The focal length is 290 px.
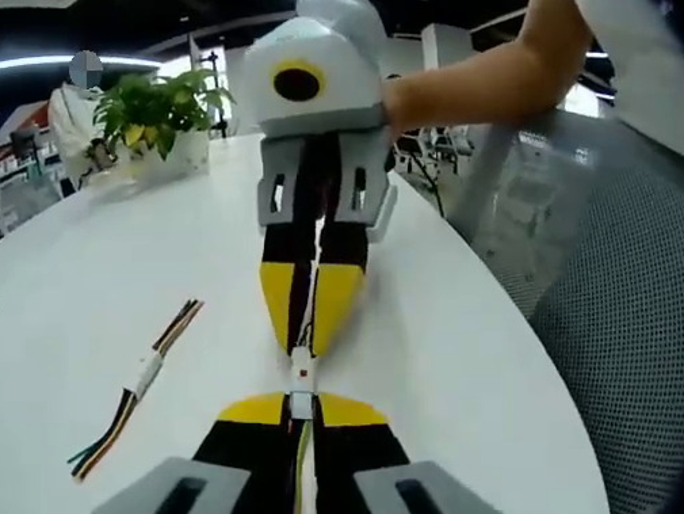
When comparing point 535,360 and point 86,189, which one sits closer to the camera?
point 535,360

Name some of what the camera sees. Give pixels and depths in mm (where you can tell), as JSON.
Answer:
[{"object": "white connector", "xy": [301, 385], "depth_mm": 126}, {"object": "white table", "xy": [64, 290], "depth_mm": 206}, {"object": "spare cable", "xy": [138, 385]}]

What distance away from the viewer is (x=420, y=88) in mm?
233

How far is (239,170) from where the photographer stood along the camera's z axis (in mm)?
639

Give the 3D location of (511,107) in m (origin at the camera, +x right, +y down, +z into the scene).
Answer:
(0.196, -0.164, 0.248)

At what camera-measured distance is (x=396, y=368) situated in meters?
0.15

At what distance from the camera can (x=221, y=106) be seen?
659 millimetres

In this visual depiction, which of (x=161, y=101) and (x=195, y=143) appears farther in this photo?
(x=195, y=143)

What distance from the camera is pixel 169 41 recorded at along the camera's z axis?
3275mm

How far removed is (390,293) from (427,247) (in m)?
0.09

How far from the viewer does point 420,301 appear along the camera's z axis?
20.7 cm

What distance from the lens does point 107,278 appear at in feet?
0.75

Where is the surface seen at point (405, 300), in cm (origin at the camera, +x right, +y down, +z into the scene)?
(4.8, 3.2, 20.9)

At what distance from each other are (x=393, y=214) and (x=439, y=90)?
0.17 m

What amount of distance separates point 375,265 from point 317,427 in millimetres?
177

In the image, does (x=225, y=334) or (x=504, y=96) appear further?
(x=504, y=96)

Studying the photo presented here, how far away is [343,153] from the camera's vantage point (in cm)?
16.1

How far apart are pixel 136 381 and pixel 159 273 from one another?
5.77 inches
